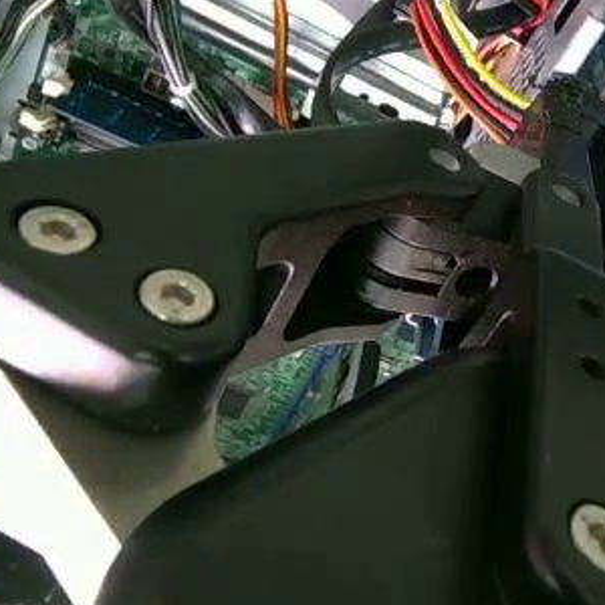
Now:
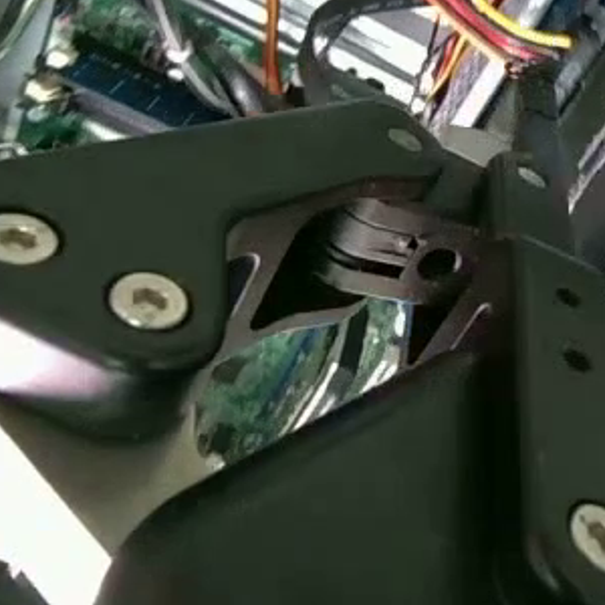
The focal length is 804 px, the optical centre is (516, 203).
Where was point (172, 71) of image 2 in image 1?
[174, 99]
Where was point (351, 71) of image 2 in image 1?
[363, 97]
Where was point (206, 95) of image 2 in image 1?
[210, 127]
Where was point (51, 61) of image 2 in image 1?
[45, 89]
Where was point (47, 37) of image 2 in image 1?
[41, 64]
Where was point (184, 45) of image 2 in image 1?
[186, 78]
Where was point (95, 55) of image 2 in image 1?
[92, 83]
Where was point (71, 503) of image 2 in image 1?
on the gripper
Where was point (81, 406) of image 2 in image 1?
on the gripper
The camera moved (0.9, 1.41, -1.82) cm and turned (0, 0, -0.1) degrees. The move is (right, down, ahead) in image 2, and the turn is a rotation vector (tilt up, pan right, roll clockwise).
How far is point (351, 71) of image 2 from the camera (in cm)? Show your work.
Same point in image 1: (363, 97)
Lens distortion: small
Without the rotation = (363, 97) rotated by (0, 0, 0.1) degrees = (363, 97)
Disparity in y = 97 − 71 = 26 px
Pixels from centre = 97 − 203 = -106 px
Depth = (focal length × move down − pixels from centre × move ahead) / disparity = (804 × 1.41 − (-106) × (-1.82)) / 26 = (1133.64 − 192.92) / 26 = 940.72 / 26 = 36.2 cm
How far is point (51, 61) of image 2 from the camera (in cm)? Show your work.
Same point in image 1: (45, 89)
Lens distortion: too large to triangulate
Estimated depth ≈ 31.7 cm
